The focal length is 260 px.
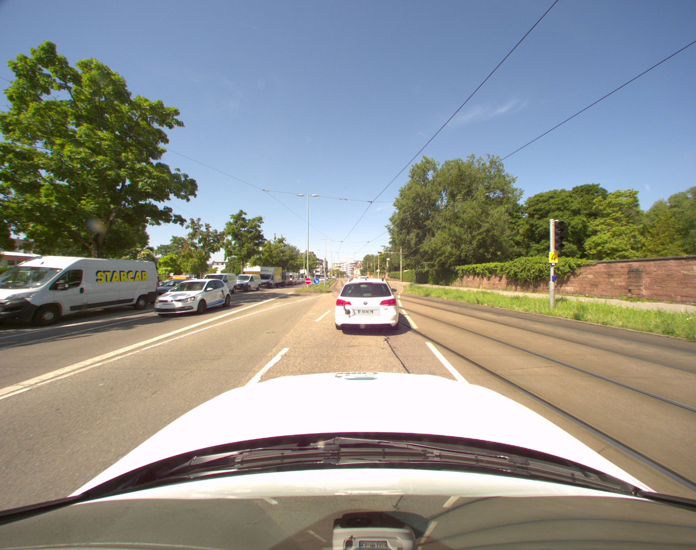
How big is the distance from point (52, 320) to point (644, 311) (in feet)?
64.3

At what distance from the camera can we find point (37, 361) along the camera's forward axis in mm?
4760

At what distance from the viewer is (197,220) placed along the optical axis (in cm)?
2447

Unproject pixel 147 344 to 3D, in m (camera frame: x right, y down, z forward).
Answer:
(-4.57, 1.57, 5.79)

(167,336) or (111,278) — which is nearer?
(167,336)

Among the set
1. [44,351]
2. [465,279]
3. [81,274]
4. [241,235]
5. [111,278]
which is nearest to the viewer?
[44,351]

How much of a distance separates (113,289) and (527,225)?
224ft

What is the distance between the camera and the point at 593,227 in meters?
53.5

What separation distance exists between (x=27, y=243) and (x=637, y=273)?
33704 mm

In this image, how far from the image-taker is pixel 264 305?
13481 millimetres

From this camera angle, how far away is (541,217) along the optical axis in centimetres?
6116

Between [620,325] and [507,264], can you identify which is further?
[507,264]

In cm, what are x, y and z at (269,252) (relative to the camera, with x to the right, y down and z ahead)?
(-1363, -344, 4282)

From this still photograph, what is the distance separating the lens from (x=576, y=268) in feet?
52.2

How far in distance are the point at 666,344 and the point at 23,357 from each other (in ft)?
41.8

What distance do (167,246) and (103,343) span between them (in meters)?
81.1

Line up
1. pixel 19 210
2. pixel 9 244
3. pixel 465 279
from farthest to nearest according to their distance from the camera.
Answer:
pixel 465 279, pixel 9 244, pixel 19 210

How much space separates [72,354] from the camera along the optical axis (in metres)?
5.02

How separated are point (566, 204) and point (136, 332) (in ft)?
243

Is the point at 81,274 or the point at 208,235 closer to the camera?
the point at 81,274

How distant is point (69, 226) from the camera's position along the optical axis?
1507cm

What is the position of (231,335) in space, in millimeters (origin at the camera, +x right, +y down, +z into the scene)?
(-3071, 1559, 6603)

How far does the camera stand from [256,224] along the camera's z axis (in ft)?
113
